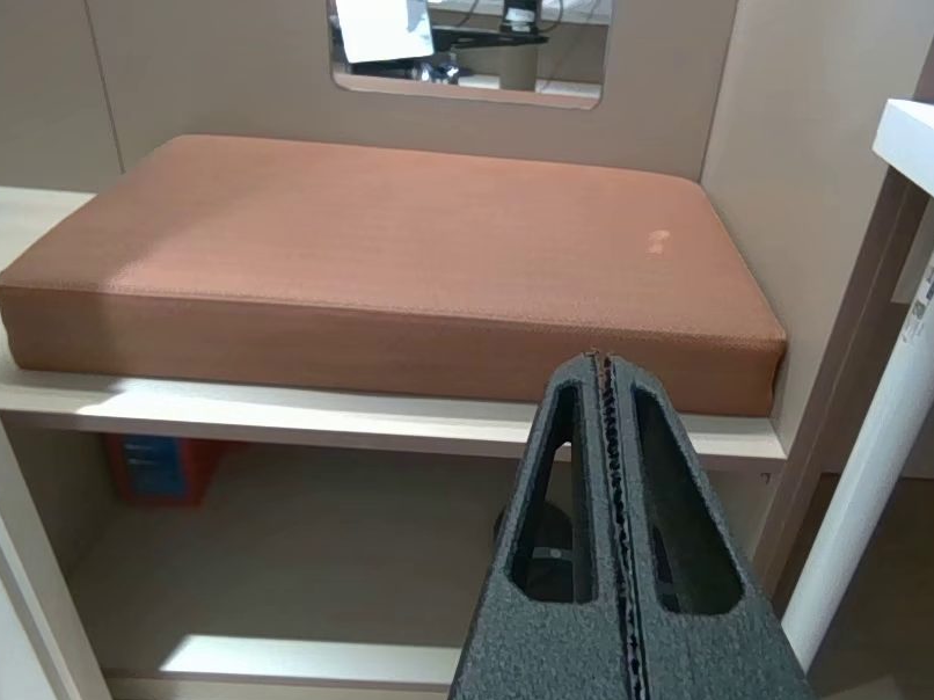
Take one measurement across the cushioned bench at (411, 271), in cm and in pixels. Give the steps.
Actual size ≈ 65.6 cm
Edge pixels: (31, 246), (764, 295)
Size in the image = √((764 - 31)² + (295 - 246)²) = 735 px
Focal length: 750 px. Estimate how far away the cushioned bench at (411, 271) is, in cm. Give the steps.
Distance from the camera = focal length · actual size / size in the image = 750 · 65.6 / 735 = 66.9 cm
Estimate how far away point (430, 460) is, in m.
1.107
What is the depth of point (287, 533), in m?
0.976
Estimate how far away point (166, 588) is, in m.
0.895
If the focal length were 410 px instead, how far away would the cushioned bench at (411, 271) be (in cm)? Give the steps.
Distance from the camera = focal length · actual size / size in the image = 410 · 65.6 / 735 = 36.6 cm
